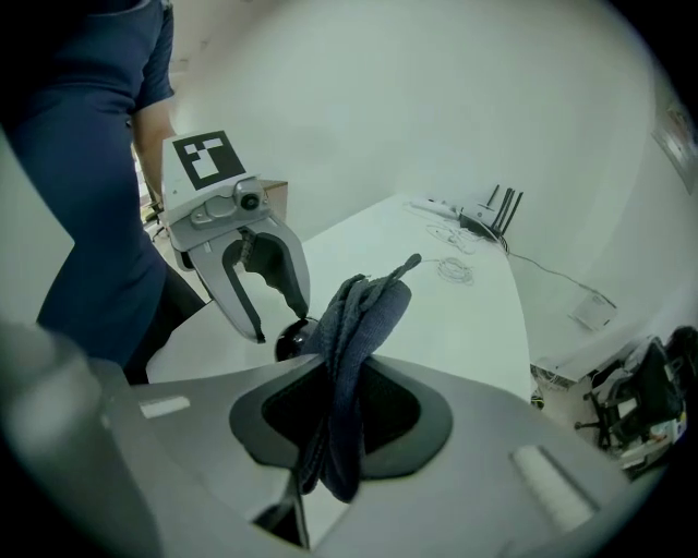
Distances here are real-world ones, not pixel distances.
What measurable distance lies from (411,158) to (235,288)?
976 mm

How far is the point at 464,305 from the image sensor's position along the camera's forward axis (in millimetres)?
305

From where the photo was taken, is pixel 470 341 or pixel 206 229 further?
pixel 470 341

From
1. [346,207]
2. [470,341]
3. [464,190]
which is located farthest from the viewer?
[346,207]

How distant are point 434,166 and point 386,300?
92.5 centimetres

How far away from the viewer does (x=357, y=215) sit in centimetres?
62.5

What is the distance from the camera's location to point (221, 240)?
0.415 ft

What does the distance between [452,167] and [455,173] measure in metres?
0.037

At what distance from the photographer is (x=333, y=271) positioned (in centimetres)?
37.2

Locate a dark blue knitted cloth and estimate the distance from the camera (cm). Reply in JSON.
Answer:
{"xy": [352, 326], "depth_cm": 10.0}

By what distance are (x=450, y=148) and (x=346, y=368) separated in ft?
3.222

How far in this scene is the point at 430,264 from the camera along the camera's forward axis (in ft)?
1.335

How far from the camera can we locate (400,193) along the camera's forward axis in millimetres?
874

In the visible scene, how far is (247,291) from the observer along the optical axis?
0.315m

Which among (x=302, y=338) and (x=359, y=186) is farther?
(x=359, y=186)

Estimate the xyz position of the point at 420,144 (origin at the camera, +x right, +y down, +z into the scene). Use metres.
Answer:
(0.380, -0.658, 0.666)

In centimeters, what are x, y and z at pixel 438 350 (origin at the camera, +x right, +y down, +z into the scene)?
(15.4, 12.5, 23.6)

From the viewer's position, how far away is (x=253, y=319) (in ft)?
0.383
